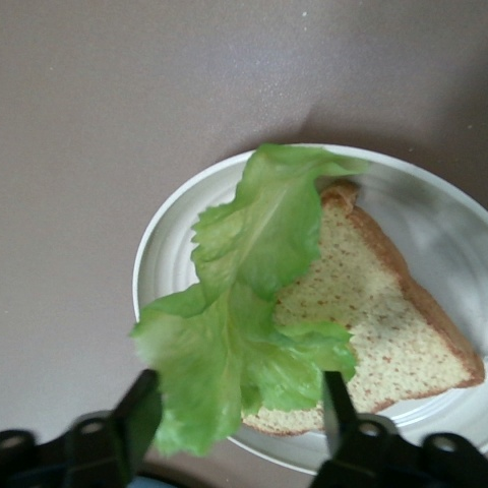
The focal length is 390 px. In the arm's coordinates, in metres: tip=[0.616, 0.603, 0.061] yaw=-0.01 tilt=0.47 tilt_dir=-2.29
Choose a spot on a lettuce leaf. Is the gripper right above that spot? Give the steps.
Lettuce leaf: at (226, 361)
Spot straight below the gripper: (244, 388)
Offset right in the image ~ -0.007 m
Offset up in the image ~ 0.015 m
Image right, in the arm's axes = (cos(yaw), sin(yaw)) = (cos(-0.01), sin(-0.01)) = (1.000, -0.010)
Image up, in the arm's axes = (-sin(yaw), cos(yaw)) = (0.010, 1.000)
Move = offset right * image right + offset up * image up = -0.007 * (1.000, -0.010) + 0.015 * (0.010, 1.000) = (-0.007, 0.015) m
Target = tip + move = (0.616, 0.603) + (-0.007, 0.015) = (0.609, 0.618) m
Distance to move = sqrt((-0.007)**2 + 0.015**2) = 0.017 m
Lined up (within 0.02 m)? 0.017 < 0.02, so yes
